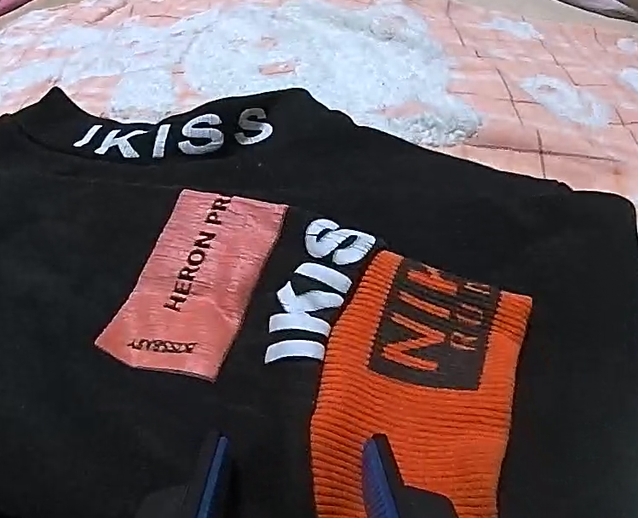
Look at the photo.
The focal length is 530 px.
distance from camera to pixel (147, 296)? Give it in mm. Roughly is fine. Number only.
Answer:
155
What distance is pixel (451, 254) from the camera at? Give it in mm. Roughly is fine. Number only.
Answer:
162
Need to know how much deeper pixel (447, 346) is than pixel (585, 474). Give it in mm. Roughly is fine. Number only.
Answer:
24
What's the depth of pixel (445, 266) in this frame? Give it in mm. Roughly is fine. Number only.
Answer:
159
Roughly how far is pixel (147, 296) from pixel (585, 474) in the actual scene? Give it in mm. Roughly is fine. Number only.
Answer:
135
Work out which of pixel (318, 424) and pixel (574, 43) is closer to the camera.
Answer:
pixel (318, 424)
